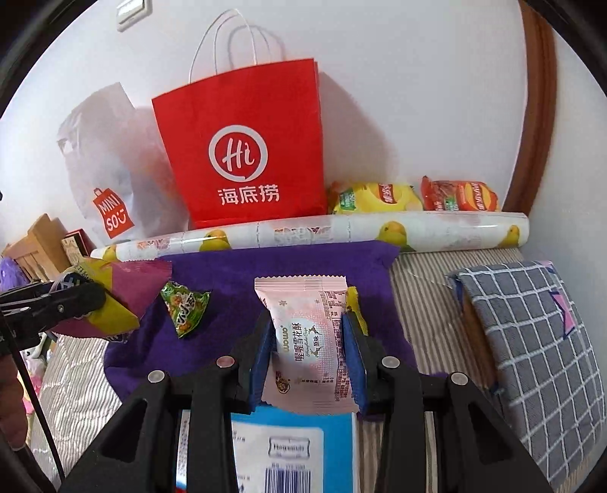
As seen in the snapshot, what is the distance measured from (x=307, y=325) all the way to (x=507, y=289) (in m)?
0.288

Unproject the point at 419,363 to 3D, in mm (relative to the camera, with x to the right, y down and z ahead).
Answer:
(120, 114, 214)

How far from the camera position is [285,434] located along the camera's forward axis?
12.7 cm

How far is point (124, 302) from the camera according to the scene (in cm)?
12.7

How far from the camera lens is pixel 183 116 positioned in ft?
0.781

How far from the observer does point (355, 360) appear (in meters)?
0.085

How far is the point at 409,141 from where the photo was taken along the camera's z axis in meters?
0.365

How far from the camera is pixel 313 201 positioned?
334 millimetres

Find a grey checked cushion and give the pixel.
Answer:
(531, 334)

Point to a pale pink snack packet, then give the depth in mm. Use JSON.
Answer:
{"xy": [309, 353], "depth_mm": 104}

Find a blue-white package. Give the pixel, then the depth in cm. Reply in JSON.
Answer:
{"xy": [292, 448], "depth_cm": 11.8}

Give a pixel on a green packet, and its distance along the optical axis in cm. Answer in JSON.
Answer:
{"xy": [186, 307], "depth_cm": 24.8}

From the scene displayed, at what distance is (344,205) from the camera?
1.188 feet

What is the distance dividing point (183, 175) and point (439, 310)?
1.336ft

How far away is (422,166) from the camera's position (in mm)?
396

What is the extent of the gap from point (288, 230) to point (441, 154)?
0.340 m

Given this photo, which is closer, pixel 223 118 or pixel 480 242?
pixel 223 118

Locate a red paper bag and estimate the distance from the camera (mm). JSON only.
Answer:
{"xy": [243, 152], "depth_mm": 279}

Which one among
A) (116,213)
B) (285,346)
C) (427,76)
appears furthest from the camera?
(116,213)

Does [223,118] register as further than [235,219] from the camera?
No

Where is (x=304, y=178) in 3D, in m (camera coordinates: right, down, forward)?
(-0.005, -0.109, 0.308)

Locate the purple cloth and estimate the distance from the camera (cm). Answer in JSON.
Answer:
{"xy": [266, 266], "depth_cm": 31.3}

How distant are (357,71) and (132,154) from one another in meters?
0.386
